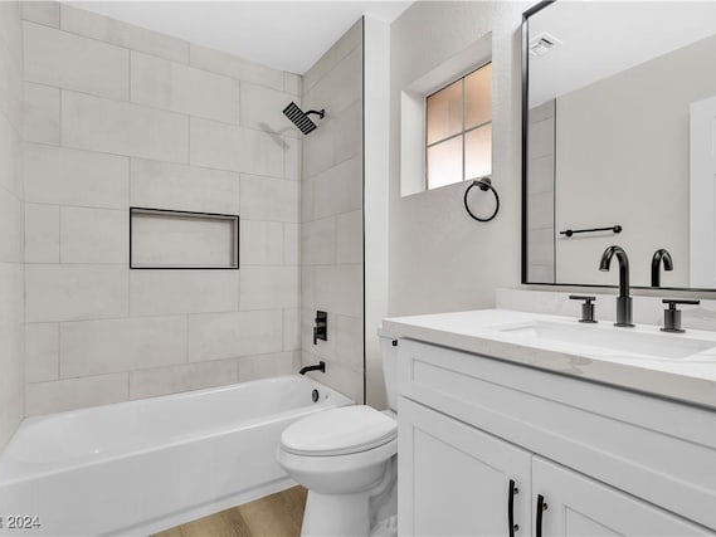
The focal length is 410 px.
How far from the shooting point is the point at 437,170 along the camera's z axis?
2.14 m

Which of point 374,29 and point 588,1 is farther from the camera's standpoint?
point 374,29

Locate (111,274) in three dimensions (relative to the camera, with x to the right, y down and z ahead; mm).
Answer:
(-1336, 35, 2269)

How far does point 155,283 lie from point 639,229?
2.34 meters

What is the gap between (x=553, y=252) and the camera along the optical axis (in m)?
1.42

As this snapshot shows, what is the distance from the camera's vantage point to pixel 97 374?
7.33 feet

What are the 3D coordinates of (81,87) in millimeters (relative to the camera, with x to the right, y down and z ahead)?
(-1456, -955, 2207)

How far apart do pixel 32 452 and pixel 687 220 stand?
2.70 m

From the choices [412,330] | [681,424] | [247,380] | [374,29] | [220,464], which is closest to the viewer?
[681,424]

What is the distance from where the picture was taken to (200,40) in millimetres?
2469

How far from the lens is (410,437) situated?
1.19m

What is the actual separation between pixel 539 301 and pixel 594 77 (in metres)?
0.76

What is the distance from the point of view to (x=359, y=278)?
2.25 m

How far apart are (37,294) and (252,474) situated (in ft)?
4.58

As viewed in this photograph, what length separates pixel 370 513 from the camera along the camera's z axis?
168 cm

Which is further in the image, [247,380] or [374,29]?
[247,380]

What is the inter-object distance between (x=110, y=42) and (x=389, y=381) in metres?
2.33

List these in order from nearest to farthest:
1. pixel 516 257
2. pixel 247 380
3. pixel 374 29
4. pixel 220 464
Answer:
pixel 516 257, pixel 220 464, pixel 374 29, pixel 247 380

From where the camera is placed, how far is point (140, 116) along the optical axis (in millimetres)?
2345

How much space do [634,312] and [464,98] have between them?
1258 millimetres

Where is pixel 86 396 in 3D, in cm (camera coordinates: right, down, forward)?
(-143, 68, 221)

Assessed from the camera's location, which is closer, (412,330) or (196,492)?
(412,330)

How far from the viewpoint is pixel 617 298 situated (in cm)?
114
